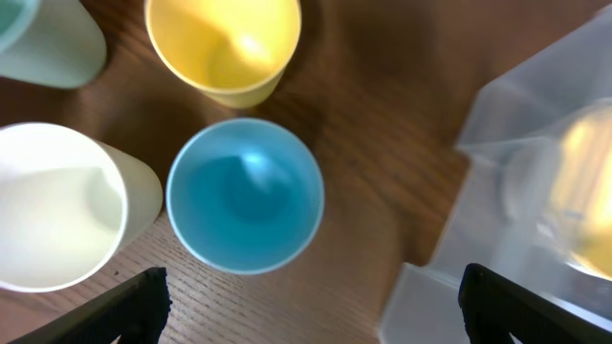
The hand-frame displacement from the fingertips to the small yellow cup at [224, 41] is 0.06 metres to the left, 0.06 metres up and 0.18 metres forward.
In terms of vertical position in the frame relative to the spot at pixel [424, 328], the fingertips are further up.
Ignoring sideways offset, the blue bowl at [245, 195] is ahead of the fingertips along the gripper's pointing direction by 0.13 metres.
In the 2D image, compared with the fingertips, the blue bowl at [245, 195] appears higher.
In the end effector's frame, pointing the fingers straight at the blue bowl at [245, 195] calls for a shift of 0.05 metres to the left and 0.04 metres down.
